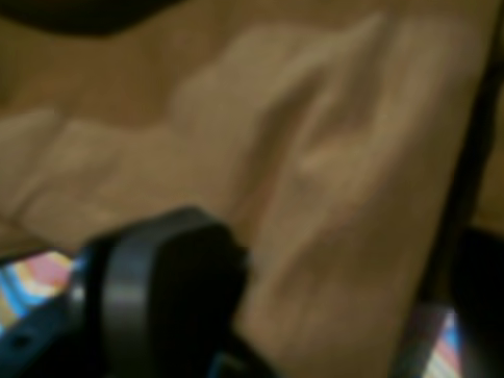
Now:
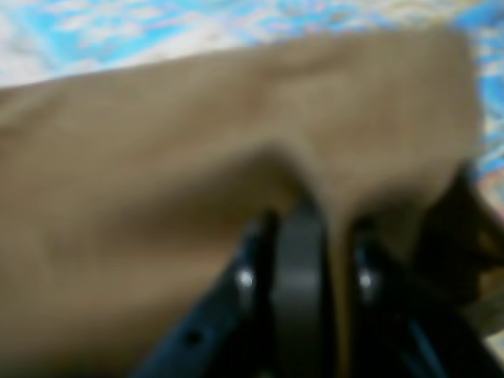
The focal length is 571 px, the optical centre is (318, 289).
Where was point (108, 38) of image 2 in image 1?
out of view
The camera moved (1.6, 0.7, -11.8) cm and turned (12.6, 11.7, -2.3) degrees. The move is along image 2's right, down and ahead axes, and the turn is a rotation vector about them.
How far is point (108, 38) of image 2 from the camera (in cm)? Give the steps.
Match in image 1: out of view, so can't triangulate
Estimated depth ≈ 32.4 cm
